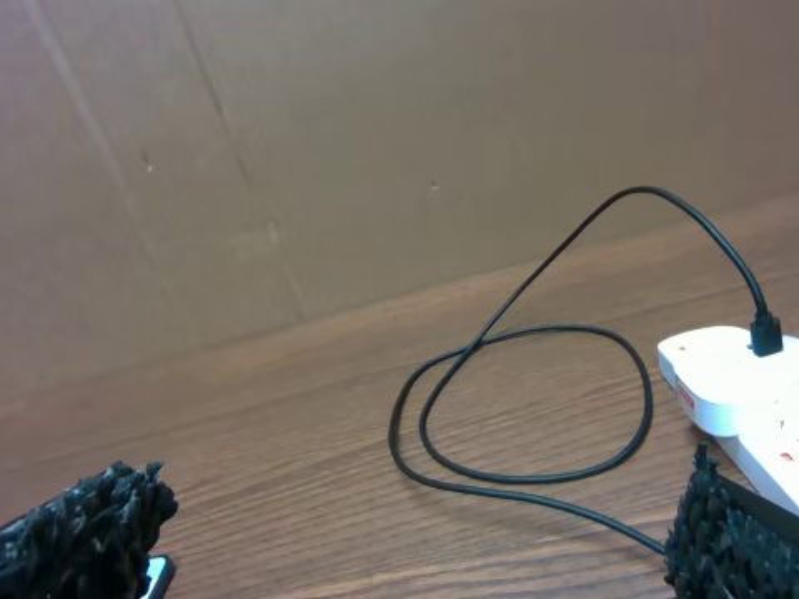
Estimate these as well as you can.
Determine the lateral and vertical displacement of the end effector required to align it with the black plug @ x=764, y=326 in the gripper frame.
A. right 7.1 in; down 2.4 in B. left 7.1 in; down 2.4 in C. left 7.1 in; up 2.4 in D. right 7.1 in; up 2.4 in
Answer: A.
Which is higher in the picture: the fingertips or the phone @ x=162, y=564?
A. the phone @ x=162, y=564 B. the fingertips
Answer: B.
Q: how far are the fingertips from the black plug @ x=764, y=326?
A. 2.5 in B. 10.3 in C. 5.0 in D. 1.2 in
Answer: B.
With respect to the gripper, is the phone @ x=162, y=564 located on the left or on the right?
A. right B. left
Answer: B.
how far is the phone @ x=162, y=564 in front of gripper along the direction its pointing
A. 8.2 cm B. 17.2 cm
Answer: B.
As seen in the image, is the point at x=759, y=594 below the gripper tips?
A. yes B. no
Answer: A.
